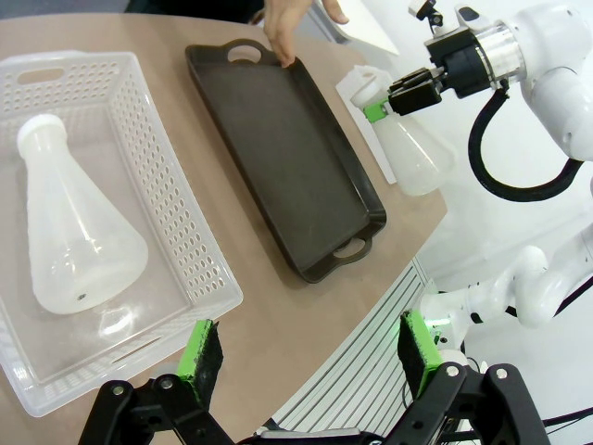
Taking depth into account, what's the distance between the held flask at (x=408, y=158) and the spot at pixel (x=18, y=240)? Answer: 18.4 inches
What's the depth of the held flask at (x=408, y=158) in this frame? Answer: 17.1 inches
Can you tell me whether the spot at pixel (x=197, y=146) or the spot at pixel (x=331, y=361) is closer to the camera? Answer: the spot at pixel (x=197, y=146)
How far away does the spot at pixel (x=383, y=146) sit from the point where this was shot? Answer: 17.4 inches
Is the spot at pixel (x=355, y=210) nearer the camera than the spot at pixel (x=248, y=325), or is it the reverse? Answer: the spot at pixel (x=248, y=325)
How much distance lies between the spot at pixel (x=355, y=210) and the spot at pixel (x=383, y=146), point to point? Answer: 7.4 inches
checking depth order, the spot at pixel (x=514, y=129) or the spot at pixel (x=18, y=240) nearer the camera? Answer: the spot at pixel (x=18, y=240)
